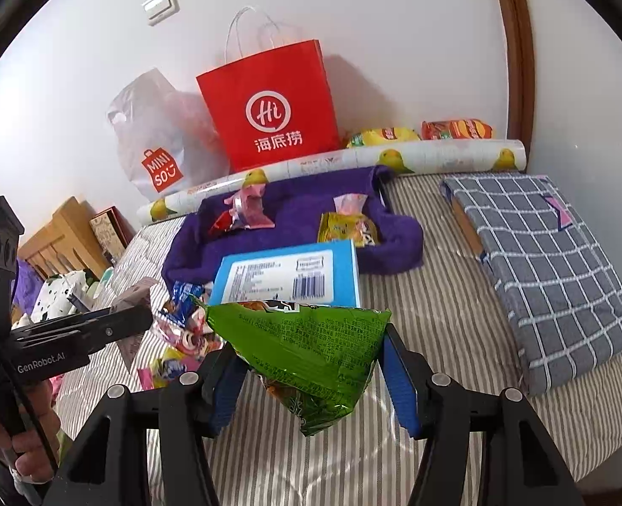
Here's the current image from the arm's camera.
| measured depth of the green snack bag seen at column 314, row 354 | 9.4 cm |
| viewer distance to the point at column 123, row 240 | 78.4 cm |
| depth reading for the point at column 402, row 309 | 26.5 cm |
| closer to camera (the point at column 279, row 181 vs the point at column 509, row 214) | the point at column 509, row 214 |
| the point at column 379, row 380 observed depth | 21.5 cm |
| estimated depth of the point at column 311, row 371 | 8.9 cm |
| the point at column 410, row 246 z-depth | 28.3 cm |
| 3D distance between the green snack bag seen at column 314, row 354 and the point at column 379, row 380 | 15.7 cm |
